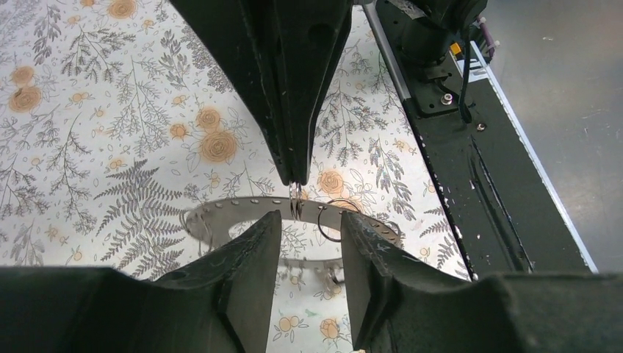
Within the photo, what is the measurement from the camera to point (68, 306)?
3.1 centimetres

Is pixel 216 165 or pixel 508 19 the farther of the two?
pixel 508 19

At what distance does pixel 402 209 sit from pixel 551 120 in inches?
9.05

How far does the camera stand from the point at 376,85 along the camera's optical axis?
1.353ft

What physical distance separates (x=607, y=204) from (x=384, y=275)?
42.3cm

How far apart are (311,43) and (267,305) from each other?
3.62 inches

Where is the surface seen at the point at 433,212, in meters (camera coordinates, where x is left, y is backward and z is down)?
(-0.134, -0.352, 0.037)

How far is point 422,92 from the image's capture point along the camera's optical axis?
1.306ft

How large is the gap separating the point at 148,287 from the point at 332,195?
322 millimetres

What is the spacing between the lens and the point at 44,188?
0.359 m

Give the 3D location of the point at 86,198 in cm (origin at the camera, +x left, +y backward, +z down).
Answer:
(25.7, -35.5, 2.2)

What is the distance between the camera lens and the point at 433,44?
38.1 centimetres

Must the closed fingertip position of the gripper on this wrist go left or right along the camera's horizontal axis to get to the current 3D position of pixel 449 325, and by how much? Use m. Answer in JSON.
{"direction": "right", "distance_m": 0.019}

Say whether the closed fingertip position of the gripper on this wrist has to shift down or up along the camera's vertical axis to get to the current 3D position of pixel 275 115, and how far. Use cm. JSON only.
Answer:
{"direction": "up", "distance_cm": 4.2}

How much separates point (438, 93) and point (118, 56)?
42.9 centimetres

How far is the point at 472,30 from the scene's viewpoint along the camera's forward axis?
44.3 centimetres

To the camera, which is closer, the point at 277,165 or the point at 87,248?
the point at 277,165

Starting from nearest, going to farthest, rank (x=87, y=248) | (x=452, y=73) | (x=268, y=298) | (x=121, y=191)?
1. (x=268, y=298)
2. (x=87, y=248)
3. (x=121, y=191)
4. (x=452, y=73)

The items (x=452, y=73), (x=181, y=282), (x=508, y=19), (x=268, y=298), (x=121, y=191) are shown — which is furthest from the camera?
(x=508, y=19)

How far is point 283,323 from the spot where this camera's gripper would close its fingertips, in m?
0.205

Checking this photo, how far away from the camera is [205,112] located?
396mm

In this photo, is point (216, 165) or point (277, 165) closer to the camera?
point (277, 165)

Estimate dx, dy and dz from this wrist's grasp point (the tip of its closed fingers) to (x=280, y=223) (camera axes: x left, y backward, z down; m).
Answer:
(0.014, -0.010, 0.003)

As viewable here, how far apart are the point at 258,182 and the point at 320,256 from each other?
0.108 meters

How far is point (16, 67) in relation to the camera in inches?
16.53

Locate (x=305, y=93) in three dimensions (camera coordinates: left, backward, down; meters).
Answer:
(0.003, -0.103, -0.028)

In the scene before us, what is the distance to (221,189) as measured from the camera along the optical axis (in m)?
0.360
